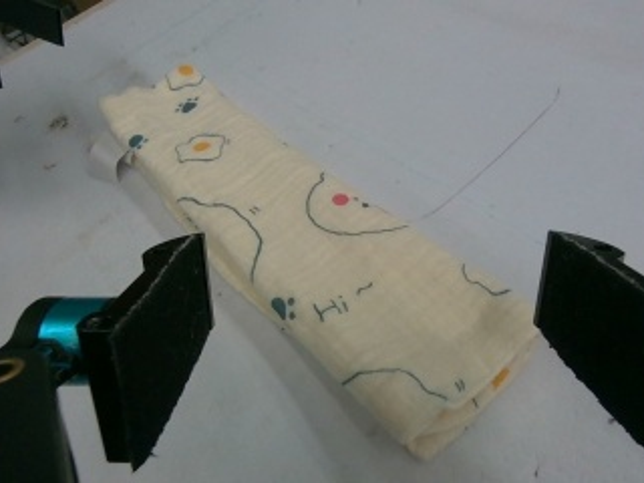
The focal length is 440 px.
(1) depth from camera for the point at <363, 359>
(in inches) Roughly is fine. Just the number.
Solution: 6
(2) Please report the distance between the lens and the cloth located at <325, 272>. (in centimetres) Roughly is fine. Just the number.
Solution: 18
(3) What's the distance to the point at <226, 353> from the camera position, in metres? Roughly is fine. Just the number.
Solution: 0.20
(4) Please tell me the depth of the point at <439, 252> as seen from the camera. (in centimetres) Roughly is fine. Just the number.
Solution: 18
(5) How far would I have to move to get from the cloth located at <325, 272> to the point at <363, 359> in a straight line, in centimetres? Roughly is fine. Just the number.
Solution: 5
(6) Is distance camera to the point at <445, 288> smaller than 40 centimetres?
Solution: Yes.
